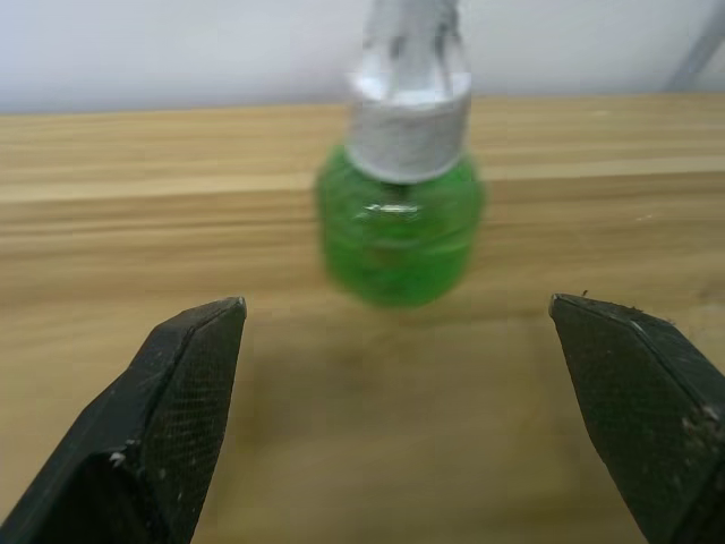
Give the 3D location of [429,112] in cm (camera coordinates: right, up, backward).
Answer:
(1.3, 2.9, -8.5)

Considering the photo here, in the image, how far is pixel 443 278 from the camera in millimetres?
114

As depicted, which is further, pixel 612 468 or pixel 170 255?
pixel 170 255

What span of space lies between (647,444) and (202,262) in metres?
0.116

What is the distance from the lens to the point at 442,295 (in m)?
0.119

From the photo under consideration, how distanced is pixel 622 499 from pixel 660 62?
0.724 feet

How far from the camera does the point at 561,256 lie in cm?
13.2

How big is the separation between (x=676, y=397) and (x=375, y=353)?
0.059 metres

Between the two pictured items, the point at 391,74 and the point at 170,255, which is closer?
the point at 391,74

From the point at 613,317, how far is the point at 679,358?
14mm

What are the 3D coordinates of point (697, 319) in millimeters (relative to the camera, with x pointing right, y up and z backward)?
(93, -14, -123)

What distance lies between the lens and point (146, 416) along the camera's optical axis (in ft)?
0.193

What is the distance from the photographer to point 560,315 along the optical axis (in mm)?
97

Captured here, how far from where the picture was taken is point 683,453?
0.061m

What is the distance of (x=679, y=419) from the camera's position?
62mm

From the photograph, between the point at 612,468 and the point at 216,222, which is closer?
the point at 612,468

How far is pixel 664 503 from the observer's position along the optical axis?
64 millimetres

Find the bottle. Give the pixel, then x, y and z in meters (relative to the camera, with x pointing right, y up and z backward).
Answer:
[401, 215], at (0.009, 0.012, -0.102)
